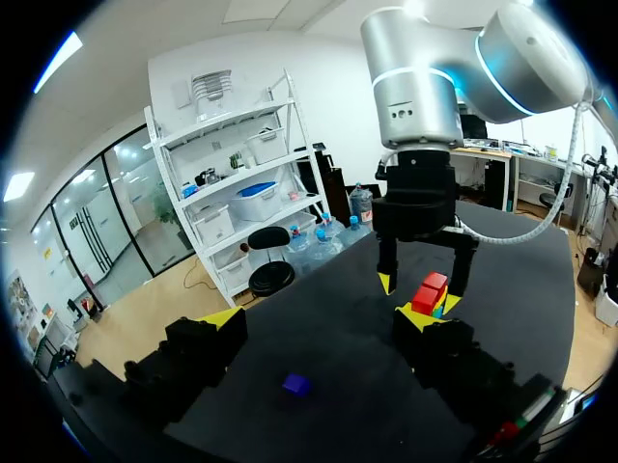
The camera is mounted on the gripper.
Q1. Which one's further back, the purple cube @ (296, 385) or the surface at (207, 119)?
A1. the surface at (207, 119)

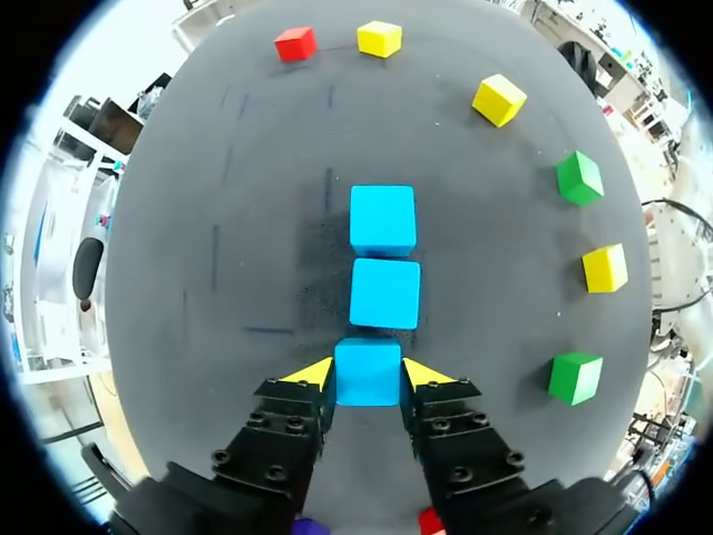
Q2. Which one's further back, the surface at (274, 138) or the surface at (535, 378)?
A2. the surface at (274, 138)

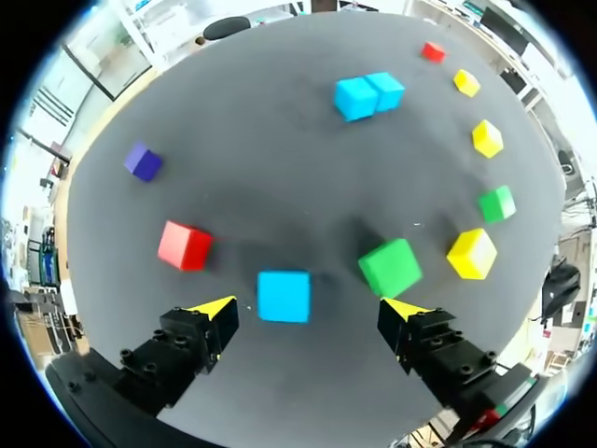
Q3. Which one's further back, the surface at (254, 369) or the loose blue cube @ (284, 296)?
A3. the surface at (254, 369)

